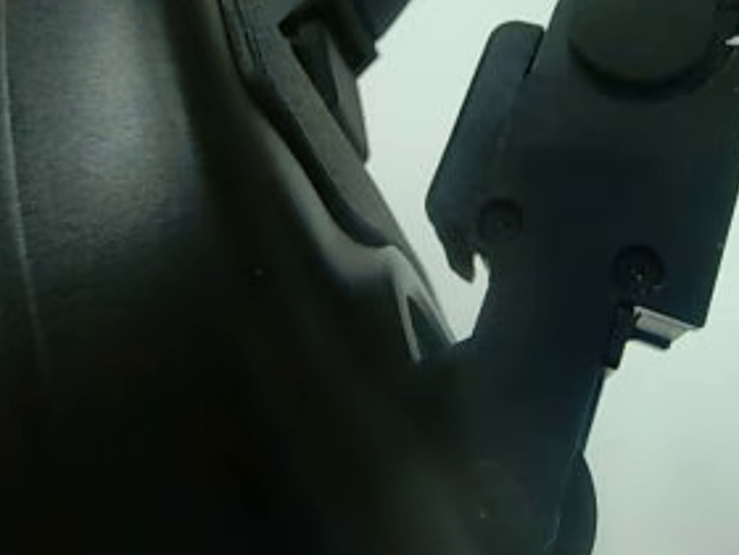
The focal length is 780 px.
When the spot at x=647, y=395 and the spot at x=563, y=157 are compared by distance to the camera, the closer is the spot at x=563, y=157.
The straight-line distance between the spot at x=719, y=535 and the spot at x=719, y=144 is 0.244 m.
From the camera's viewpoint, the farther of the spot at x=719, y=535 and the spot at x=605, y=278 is the spot at x=719, y=535.
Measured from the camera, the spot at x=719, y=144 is 0.072 m away.
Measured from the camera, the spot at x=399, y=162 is 0.424 m away.
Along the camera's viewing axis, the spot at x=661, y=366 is 0.298 m out.
